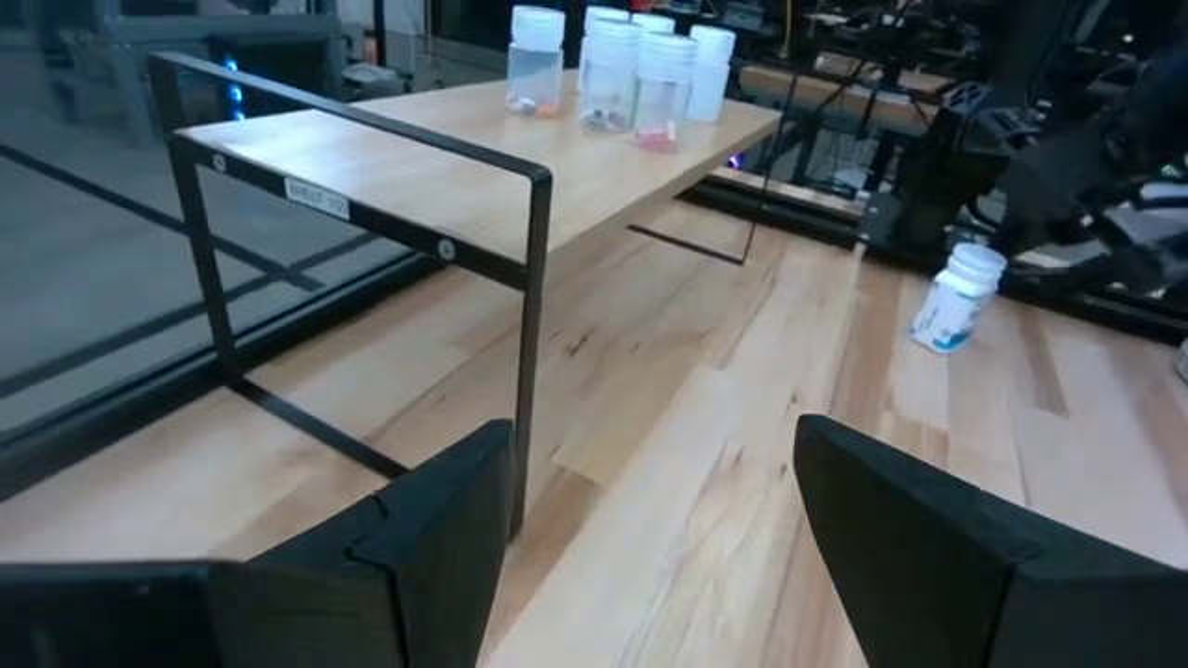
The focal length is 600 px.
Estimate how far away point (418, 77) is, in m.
3.804
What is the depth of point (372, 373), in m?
0.383
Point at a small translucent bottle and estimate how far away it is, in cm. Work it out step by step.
Location: (526, 56)
Endpoints: (508, 59), (560, 62)
Span in the image = sqrt((560 - 508)^2 + (62 - 59)^2) = 52 px
True span ≈ 3.3 cm
Distance = focal length * true span / span in the image = 600 * 3.3 / 52 = 38.1 cm
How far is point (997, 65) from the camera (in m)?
0.536
